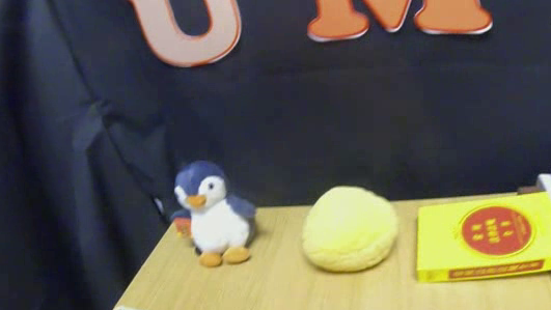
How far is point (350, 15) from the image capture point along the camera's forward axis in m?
0.599

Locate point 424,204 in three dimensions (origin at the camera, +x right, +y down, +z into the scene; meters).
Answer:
(0.309, 0.113, 0.650)

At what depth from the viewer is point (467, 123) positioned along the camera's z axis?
2.027 feet

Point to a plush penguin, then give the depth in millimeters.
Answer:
(215, 214), 637 millimeters

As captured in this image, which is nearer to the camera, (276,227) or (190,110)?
(276,227)

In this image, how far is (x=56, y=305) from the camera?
76.9 cm

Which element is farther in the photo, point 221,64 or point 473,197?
point 221,64

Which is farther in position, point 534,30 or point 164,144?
point 164,144

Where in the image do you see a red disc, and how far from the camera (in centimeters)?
(490, 237), 46.1 centimeters

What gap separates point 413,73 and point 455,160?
0.233 metres

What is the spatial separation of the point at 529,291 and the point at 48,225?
1.163 metres

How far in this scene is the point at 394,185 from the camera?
751 mm

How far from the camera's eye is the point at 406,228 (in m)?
0.605

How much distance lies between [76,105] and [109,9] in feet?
1.109

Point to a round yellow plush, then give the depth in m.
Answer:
(350, 227), 0.524 m

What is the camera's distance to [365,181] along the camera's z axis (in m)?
0.777

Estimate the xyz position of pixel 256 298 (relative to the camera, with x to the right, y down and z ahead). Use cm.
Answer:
(-3.4, 28.5, 54.4)

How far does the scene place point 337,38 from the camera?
635mm

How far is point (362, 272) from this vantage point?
0.538m

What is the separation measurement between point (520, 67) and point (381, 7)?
0.995 ft
